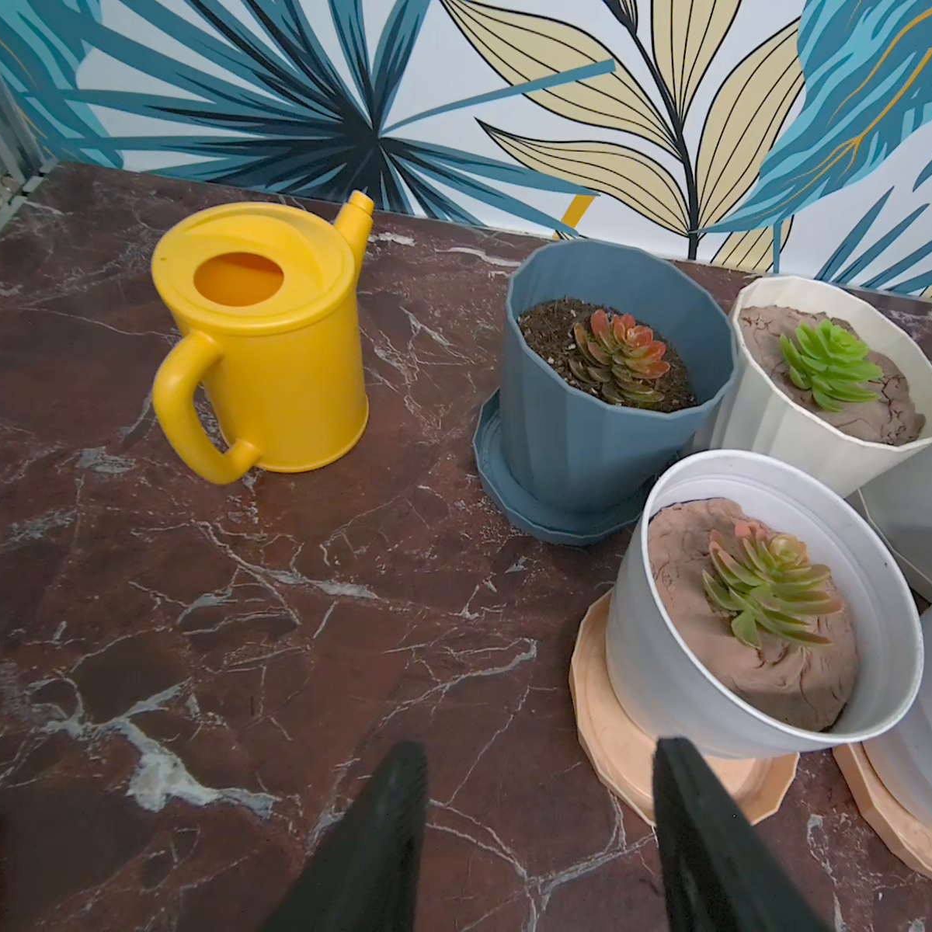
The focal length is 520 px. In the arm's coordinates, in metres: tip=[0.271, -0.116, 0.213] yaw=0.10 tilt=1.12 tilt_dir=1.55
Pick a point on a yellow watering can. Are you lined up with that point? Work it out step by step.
Yellow watering can: at (262, 355)
Spot straight below the gripper: (434, 835)
Gap right in the picture ≈ -0.116 m
Gap up in the picture ≈ 0.183 m
Picture right, in the arm's axes = (cos(yaw), sin(yaw)) = (cos(0.10), sin(0.10)) = (0.995, 0.100)
Picture up, in the arm's axes = (-sin(yaw), cos(yaw)) = (-0.100, 0.995)
Move = gap right × picture right + gap up × picture up = -0.116 × (0.995, 0.100) + 0.183 × (-0.100, 0.995) = (-0.134, 0.170) m
Goal = tip + move = (0.271, -0.116) + (-0.134, 0.170) = (0.137, 0.054) m
Distance to move = √((-0.134)² + 0.170²) = 0.216 m
Lined up (within 0.02 m)? 0.216 ≥ 0.02, so no
